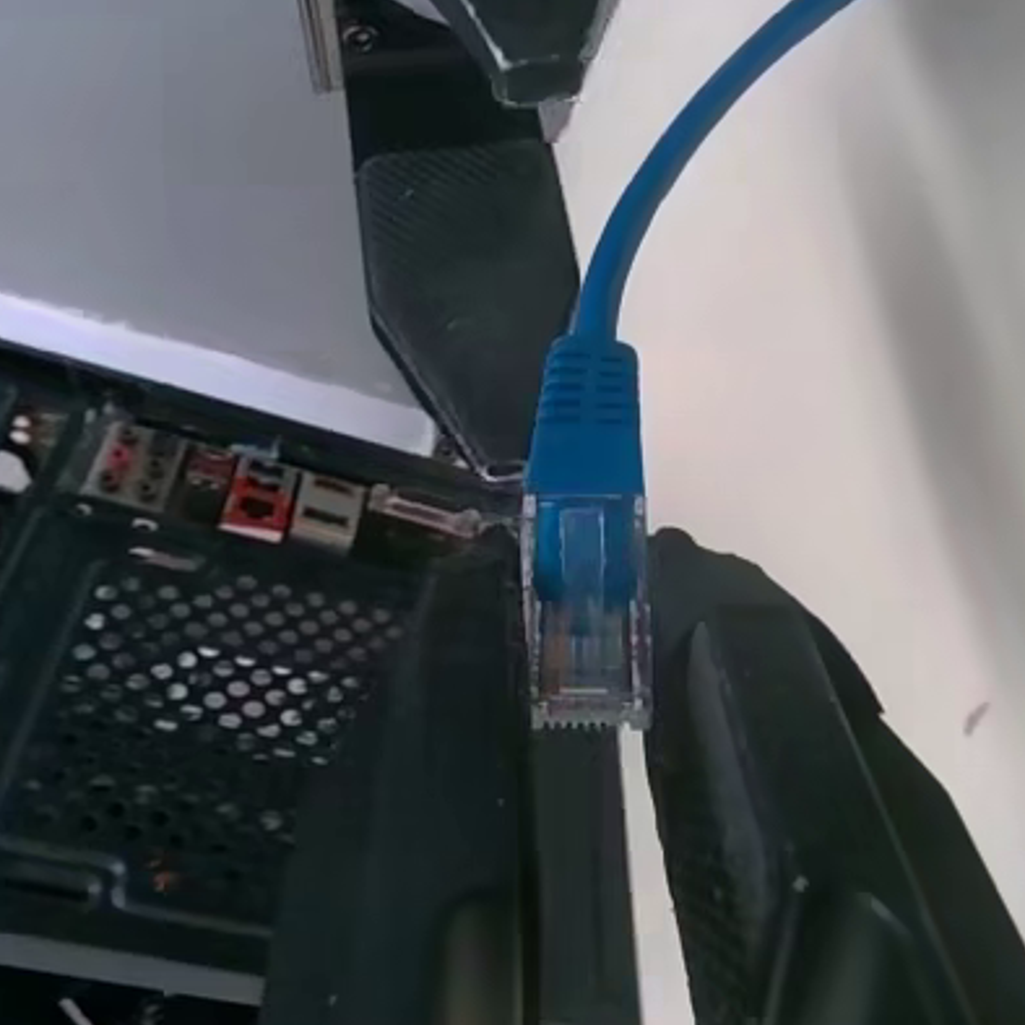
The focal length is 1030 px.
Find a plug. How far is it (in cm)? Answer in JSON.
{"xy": [586, 490], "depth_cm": 8.9}
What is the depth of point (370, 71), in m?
0.13
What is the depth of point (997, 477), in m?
0.17
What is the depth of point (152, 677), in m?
0.27
